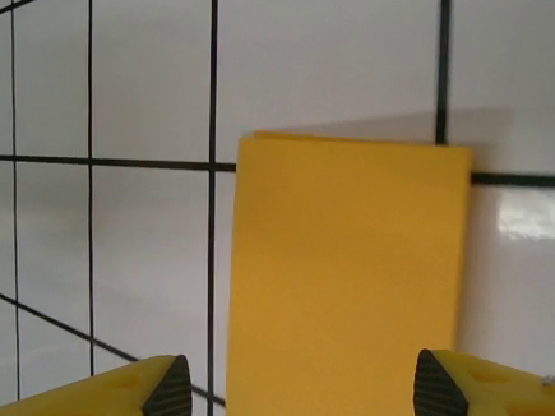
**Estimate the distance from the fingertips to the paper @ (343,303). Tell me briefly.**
8.0 centimetres, roughly.

